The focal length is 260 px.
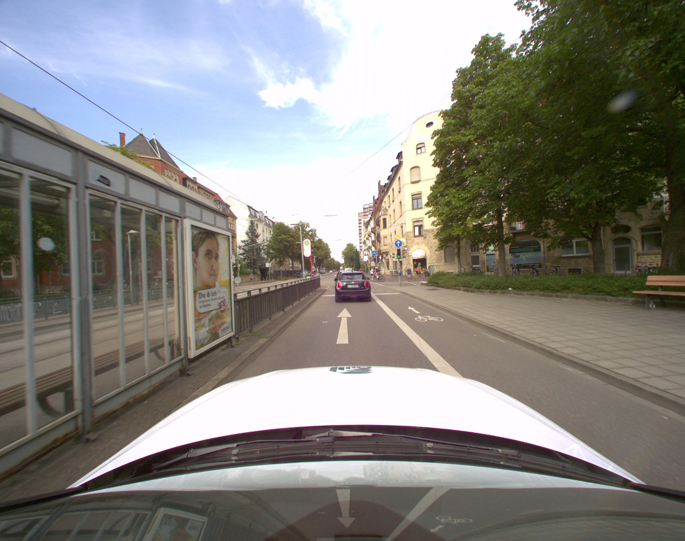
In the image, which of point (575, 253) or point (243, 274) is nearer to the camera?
point (575, 253)

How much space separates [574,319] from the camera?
5987 millimetres

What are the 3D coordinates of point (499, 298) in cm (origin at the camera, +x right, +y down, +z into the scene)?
(582, 113, 983)

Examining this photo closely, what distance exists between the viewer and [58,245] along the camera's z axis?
1949 millimetres

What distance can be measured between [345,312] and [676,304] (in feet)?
28.6

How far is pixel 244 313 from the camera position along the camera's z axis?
540cm

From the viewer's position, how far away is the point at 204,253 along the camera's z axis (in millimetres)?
3872

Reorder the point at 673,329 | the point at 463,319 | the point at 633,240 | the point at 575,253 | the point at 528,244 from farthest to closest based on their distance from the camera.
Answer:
the point at 528,244
the point at 575,253
the point at 633,240
the point at 463,319
the point at 673,329

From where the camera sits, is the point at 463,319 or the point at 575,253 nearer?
the point at 463,319

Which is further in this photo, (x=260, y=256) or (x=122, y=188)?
(x=260, y=256)

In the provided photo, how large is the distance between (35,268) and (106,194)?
868 mm

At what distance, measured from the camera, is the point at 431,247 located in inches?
1254

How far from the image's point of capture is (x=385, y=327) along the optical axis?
652 centimetres

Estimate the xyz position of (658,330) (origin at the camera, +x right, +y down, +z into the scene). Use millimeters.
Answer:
(5764, 1127, 4743)

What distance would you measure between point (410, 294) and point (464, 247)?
19114 millimetres

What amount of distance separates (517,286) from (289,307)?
362 inches

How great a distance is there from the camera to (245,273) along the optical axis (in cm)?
4528

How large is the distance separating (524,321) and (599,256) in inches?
766

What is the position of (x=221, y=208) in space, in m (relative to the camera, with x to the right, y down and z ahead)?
(-2.37, -1.13, 4.85)

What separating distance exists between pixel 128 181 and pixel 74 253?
0.89 meters

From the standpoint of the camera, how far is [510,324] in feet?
19.5

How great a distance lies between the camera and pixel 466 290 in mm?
12845

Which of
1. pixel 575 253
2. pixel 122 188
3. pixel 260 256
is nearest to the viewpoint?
pixel 122 188
